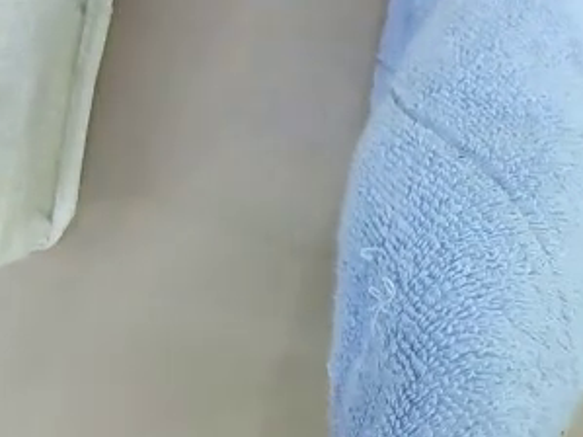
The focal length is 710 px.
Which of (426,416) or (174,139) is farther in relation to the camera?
(174,139)

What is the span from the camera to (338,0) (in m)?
0.255

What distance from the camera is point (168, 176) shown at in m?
0.283

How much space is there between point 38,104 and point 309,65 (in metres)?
0.100

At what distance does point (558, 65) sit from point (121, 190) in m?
0.193

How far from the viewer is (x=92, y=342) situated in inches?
12.12

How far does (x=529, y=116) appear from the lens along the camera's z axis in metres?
0.139

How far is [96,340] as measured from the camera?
307mm

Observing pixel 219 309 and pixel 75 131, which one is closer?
pixel 75 131

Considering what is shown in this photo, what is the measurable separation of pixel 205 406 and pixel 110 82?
144 millimetres

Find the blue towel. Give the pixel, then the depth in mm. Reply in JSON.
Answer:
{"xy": [504, 182], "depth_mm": 131}

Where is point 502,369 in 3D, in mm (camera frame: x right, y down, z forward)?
(33, 24, 105)

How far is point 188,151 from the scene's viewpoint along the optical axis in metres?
0.279

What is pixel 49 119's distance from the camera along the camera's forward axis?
0.246 m

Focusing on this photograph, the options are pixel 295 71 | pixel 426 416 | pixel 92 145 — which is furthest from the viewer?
pixel 92 145

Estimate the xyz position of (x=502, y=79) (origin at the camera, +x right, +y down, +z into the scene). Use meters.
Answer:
(0.044, -0.030, 0.145)

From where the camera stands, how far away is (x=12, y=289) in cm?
30.9

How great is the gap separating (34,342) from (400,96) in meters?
0.233
